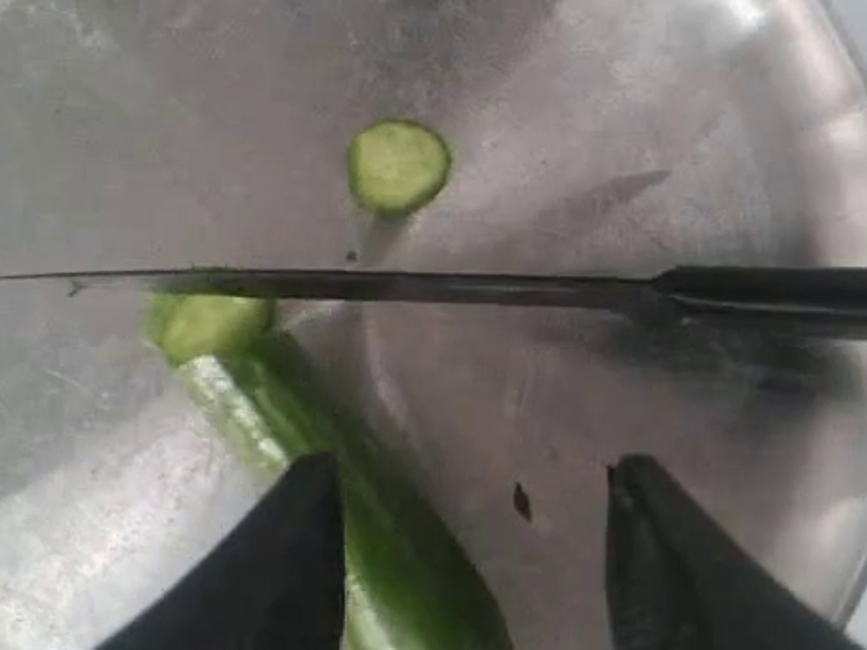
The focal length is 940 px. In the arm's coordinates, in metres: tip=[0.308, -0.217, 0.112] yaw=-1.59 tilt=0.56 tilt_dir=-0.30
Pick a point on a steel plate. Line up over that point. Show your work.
Steel plate: at (755, 69)
Where the gripper would land: (412, 495)
Error right in the picture ~ 0.083 m
Error up in the picture ~ 0.101 m
Picture right, in the arm's axes = (cos(yaw), sin(yaw)) = (cos(-1.59), sin(-1.59)) = (-0.019, -1.000)
Picture up, in the arm's axes = (-sin(yaw), cos(yaw)) = (1.000, -0.019)
Move = error right * picture right + error up * picture up = 0.083 * (-0.019, -1.000) + 0.101 * (1.000, -0.019) = (0.099, -0.085) m
New position = tip + move = (0.308, -0.217) + (0.099, -0.085) = (0.407, -0.302) m
Length of the move = sqrt(0.099**2 + (-0.085)**2) = 0.130 m
Already lined up (within 0.02 m)? 0.130 >= 0.02, so no
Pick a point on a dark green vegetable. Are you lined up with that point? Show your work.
Dark green vegetable: at (403, 574)
Where the gripper would land: (412, 495)
Error right in the picture ~ -0.003 m
Error up in the picture ~ -0.013 m
Picture right, in the arm's axes = (cos(yaw), sin(yaw)) = (cos(-1.59), sin(-1.59)) = (-0.019, -1.000)
Picture up, in the arm's axes = (-sin(yaw), cos(yaw)) = (1.000, -0.019)
Move = error right * picture right + error up * picture up = -0.003 * (-0.019, -1.000) + (-0.013) * (1.000, -0.019) = (-0.013, 0.003) m
New position = tip + move = (0.308, -0.217) + (-0.013, 0.003) = (0.295, -0.214) m
Length of the move = sqrt((-0.013)**2 + 0.003**2) = 0.013 m
Lined up (within 0.02 m)? 0.013 < 0.02, so yes
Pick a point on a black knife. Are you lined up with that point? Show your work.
Black knife: at (376, 286)
Where the gripper would land: (412, 495)
Error right in the picture ~ -0.007 m
Error up in the picture ~ 0.045 m
Picture right, in the arm's axes = (cos(yaw), sin(yaw)) = (cos(-1.59), sin(-1.59)) = (-0.019, -1.000)
Picture up, in the arm's axes = (-sin(yaw), cos(yaw)) = (1.000, -0.019)
Move = error right * picture right + error up * picture up = -0.007 * (-0.019, -1.000) + 0.045 * (1.000, -0.019) = (0.045, 0.006) m
New position = tip + move = (0.308, -0.217) + (0.045, 0.006) = (0.353, -0.211) m
Length of the move = sqrt(0.045**2 + 0.006**2) = 0.045 m
Lined up (within 0.02 m)? 0.045 >= 0.02, so no
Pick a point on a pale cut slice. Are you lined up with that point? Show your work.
Pale cut slice: at (399, 162)
Where the gripper would land: (412, 495)
Error right in the picture ~ -0.003 m
Error up in the picture ~ 0.072 m
Picture right, in the arm's axes = (cos(yaw), sin(yaw)) = (cos(-1.59), sin(-1.59)) = (-0.019, -1.000)
Picture up, in the arm's axes = (-sin(yaw), cos(yaw)) = (1.000, -0.019)
Move = error right * picture right + error up * picture up = -0.003 * (-0.019, -1.000) + 0.072 * (1.000, -0.019) = (0.072, 0.002) m
New position = tip + move = (0.308, -0.217) + (0.072, 0.002) = (0.380, -0.215) m
Length of the move = sqrt(0.072**2 + 0.002**2) = 0.072 m
Lined up (within 0.02 m)? 0.072 >= 0.02, so no
